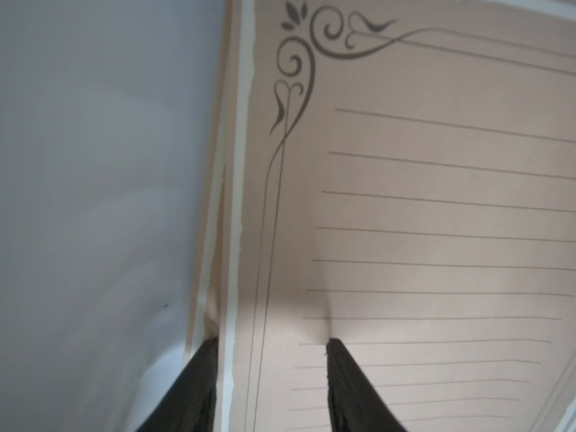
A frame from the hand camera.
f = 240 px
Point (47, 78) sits 6 cm from the camera.
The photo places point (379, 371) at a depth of 11 cm.
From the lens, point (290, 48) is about 7 cm away.
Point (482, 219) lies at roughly 10 cm from the camera.
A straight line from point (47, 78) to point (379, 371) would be 16 cm long.
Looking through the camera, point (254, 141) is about 7 cm away.
